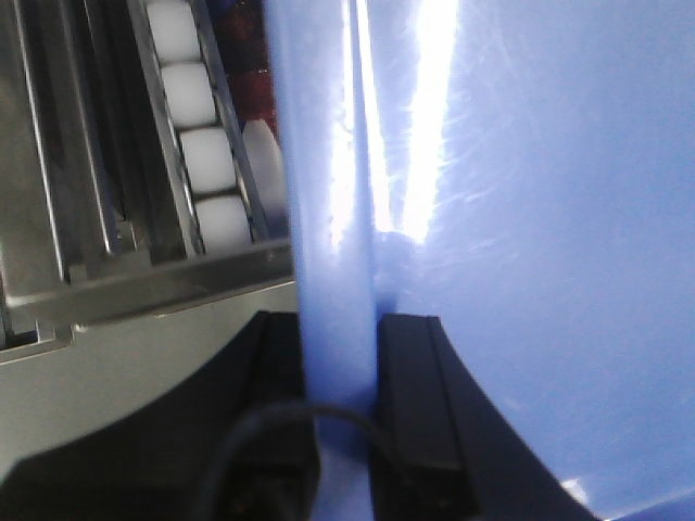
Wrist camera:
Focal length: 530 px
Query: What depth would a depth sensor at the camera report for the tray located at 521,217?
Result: 142 mm
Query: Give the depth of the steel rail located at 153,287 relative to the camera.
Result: 263 mm
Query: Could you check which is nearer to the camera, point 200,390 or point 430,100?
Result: point 200,390
